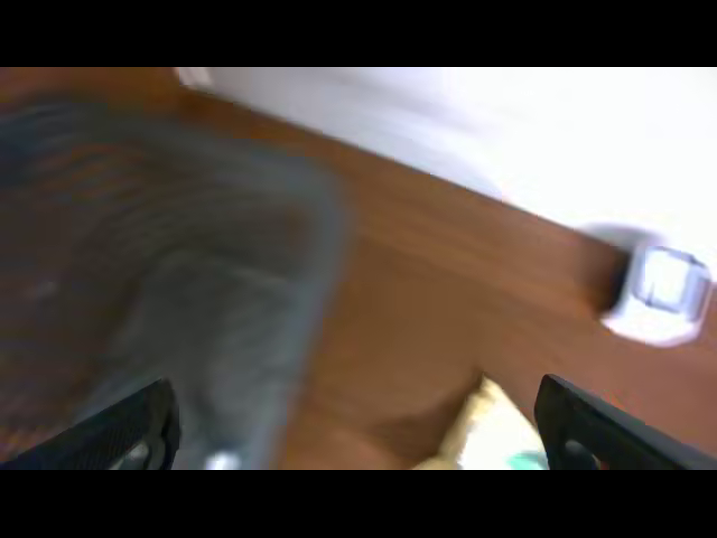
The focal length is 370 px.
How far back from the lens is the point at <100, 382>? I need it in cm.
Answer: around 45.5 cm
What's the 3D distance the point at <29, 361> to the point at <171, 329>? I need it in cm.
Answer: around 14.8 cm
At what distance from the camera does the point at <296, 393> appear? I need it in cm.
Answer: around 49.0 cm
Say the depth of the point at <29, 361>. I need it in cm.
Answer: around 41.2 cm
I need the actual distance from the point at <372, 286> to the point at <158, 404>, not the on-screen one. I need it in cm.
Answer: around 46.0 cm
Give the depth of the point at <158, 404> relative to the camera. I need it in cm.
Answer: around 8.6 cm
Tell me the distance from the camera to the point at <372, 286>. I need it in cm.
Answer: around 54.1 cm
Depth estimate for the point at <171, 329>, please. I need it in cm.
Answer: around 47.9 cm
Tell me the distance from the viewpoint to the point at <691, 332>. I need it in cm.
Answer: around 53.5 cm
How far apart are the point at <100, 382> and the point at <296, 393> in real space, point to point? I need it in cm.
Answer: around 24.6 cm
